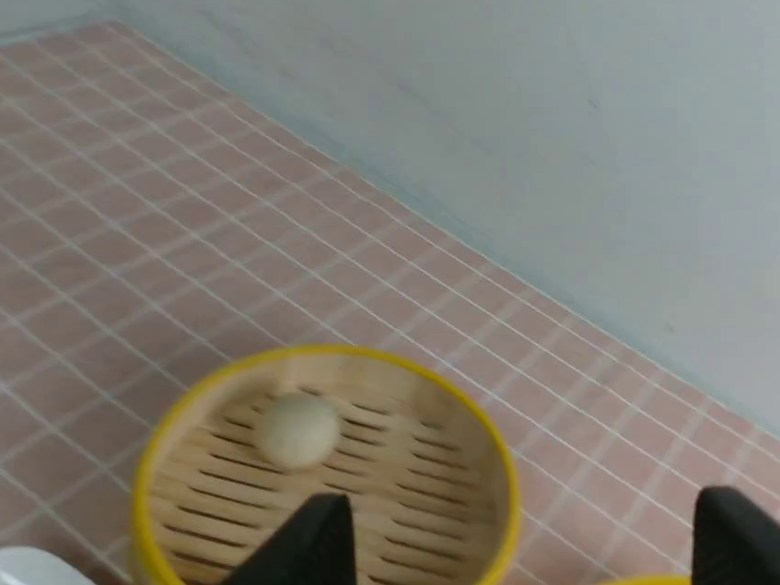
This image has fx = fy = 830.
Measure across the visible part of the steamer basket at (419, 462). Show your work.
Actual span ≈ 22.5 cm
Edges: (138, 471), (518, 519)
Span in pixels = √((518 − 138)² + (519 − 471)²) = 383 px
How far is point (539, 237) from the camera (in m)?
0.77
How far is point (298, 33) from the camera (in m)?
0.81
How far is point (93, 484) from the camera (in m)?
0.53
